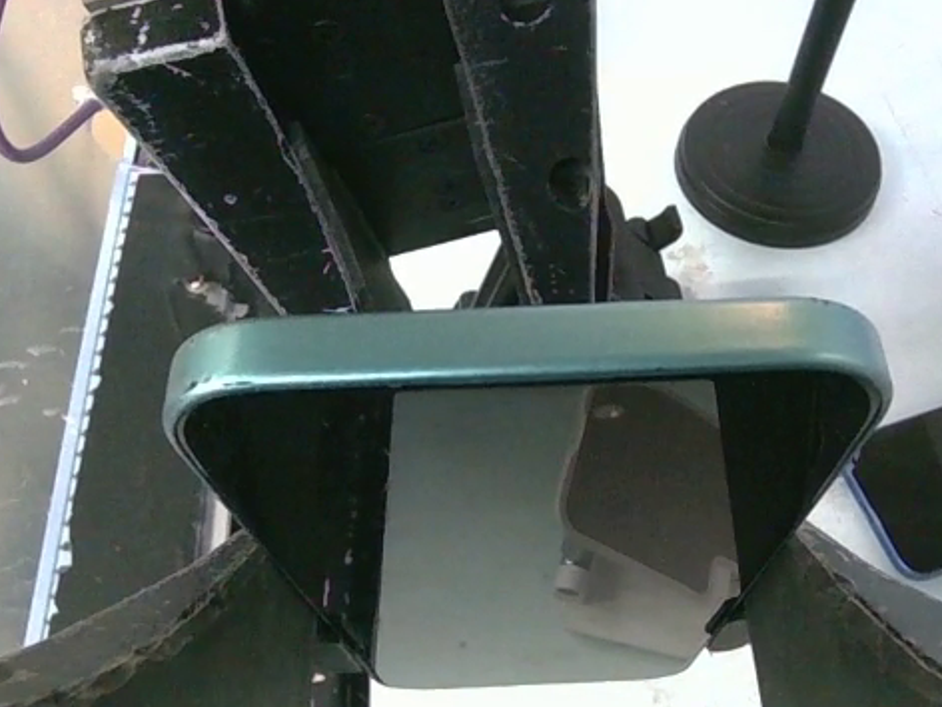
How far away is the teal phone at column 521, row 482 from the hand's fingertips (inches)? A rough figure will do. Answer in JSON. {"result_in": 2}
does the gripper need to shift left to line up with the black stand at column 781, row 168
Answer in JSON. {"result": false}
